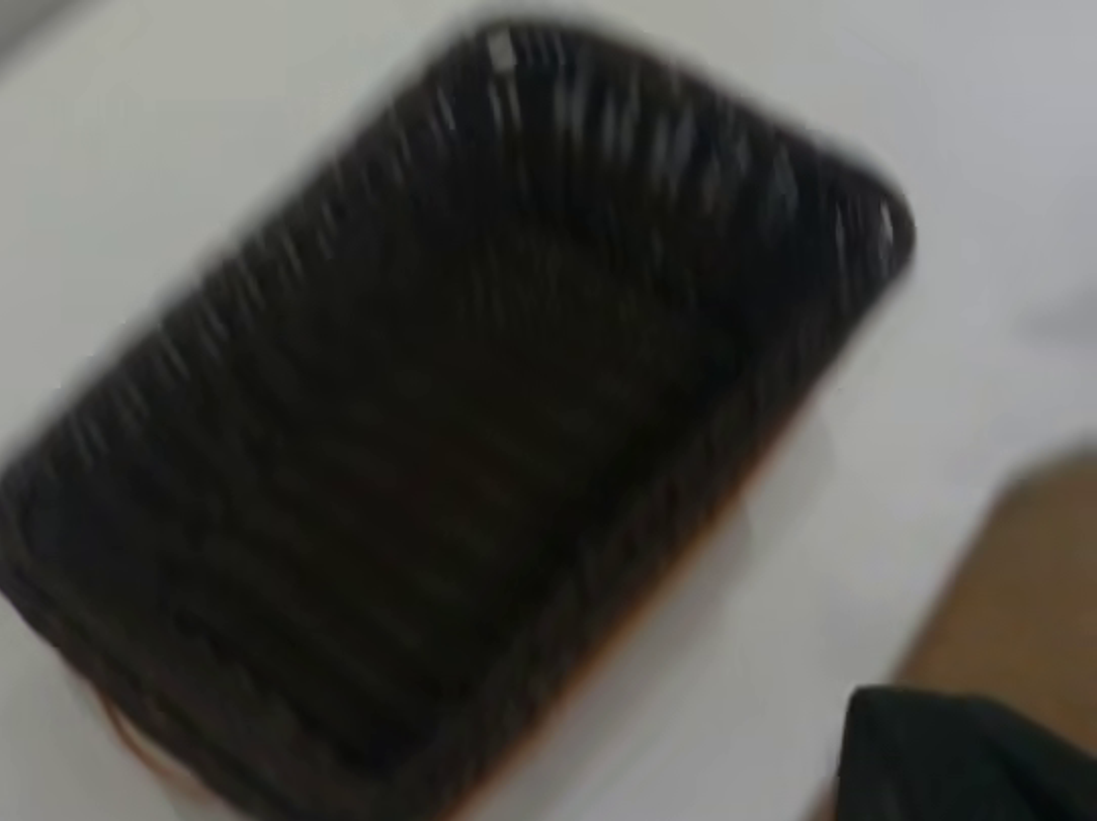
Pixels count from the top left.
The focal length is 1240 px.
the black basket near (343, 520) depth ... 50.5 centimeters
